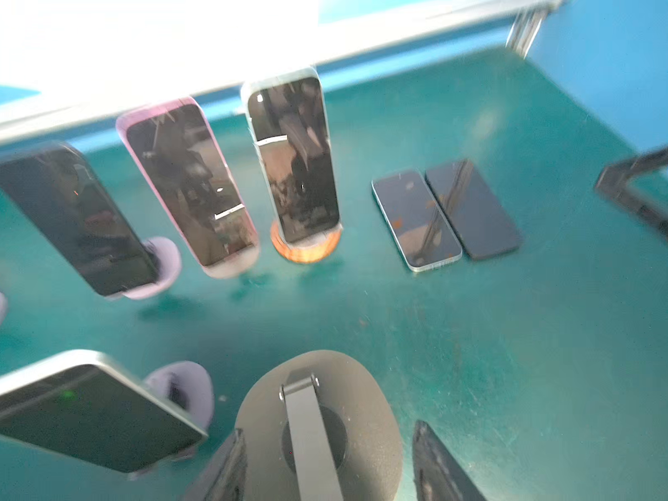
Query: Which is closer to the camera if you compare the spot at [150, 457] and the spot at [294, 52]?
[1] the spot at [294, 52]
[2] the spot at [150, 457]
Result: 2
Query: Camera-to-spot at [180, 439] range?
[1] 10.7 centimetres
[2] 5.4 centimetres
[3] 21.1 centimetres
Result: 3
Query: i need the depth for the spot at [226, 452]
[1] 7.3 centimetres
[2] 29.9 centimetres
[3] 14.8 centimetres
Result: 1
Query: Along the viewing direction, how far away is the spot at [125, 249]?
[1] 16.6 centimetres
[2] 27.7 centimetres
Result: 2
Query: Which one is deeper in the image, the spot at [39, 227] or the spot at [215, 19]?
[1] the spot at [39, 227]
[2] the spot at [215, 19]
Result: 2
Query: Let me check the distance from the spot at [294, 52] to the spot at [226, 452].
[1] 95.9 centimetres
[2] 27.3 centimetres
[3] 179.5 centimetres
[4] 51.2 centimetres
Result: 4
